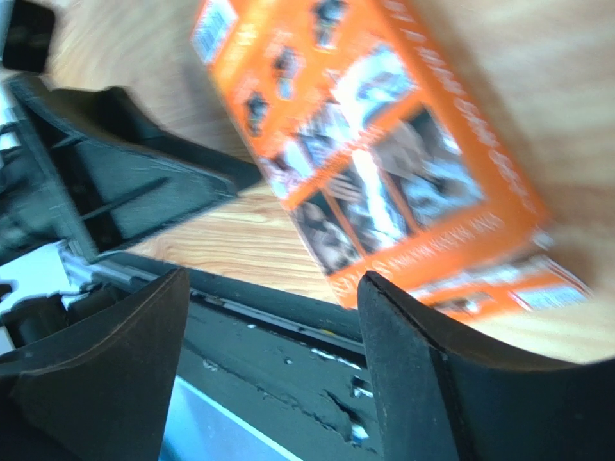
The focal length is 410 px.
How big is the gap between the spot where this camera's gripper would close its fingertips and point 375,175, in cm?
6.2

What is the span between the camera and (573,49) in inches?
5.36

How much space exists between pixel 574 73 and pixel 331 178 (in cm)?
9.5

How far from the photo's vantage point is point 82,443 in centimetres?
6.7

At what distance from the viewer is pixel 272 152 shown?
21.2 centimetres

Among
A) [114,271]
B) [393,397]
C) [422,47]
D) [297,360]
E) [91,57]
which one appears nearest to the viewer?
[393,397]

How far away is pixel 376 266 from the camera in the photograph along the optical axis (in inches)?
7.43

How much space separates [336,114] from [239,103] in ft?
0.216

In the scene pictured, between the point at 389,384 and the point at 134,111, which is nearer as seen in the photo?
the point at 389,384

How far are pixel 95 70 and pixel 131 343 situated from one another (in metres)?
0.384

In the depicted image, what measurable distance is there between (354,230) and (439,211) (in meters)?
0.043

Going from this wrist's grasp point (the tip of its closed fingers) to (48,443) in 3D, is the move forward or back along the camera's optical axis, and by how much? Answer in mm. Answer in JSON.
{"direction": "back", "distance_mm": 90}

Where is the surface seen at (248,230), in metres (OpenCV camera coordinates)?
(-0.042, 0.000, 0.294)

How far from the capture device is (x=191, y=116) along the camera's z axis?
0.969ft

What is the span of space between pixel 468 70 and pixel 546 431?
0.454 feet

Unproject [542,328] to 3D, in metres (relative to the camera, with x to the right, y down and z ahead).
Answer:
(0.094, 0.039, 0.173)

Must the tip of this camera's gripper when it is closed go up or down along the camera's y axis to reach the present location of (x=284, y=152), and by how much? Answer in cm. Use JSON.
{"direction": "up", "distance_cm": 5.5}

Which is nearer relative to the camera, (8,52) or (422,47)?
(422,47)

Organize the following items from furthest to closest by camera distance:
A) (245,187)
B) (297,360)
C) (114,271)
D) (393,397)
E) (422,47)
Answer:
(114,271) → (297,360) → (245,187) → (422,47) → (393,397)

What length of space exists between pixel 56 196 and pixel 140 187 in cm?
4.1

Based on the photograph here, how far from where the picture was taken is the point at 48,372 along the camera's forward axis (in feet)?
0.185

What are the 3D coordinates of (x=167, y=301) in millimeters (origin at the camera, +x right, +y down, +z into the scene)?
(-42, 21, 119)

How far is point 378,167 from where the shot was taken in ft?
0.558

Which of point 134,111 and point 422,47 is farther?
point 134,111

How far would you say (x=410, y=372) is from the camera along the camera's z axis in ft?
0.302

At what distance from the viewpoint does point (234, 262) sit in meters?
0.324

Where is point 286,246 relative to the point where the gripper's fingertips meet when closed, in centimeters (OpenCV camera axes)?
(-0.1, -0.6, 12.1)
